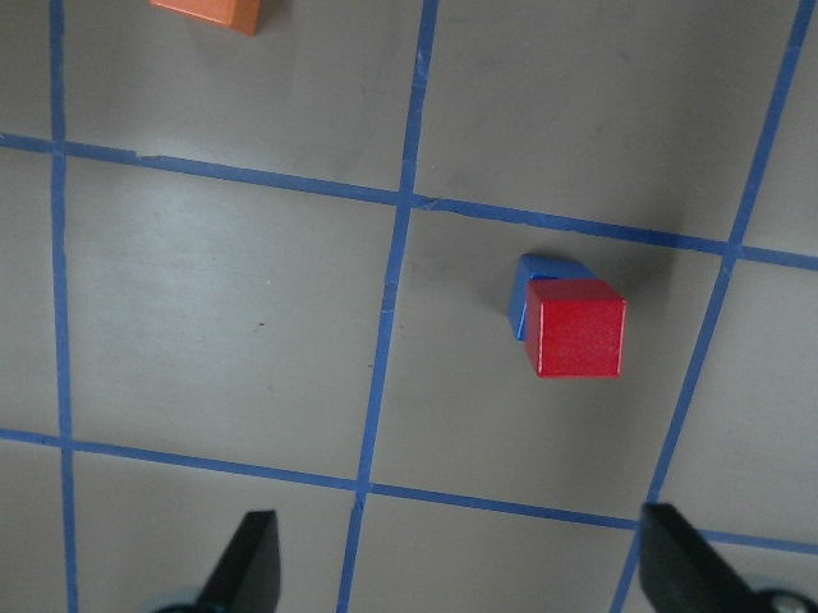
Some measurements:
remaining stroke from the fingertips to the red block at (x=575, y=316): 186 mm
left or right from the jaws to the red block at (x=575, y=316): right
in-hand camera vertical offset from the tool axis to the red block at (x=575, y=316): 32 mm up
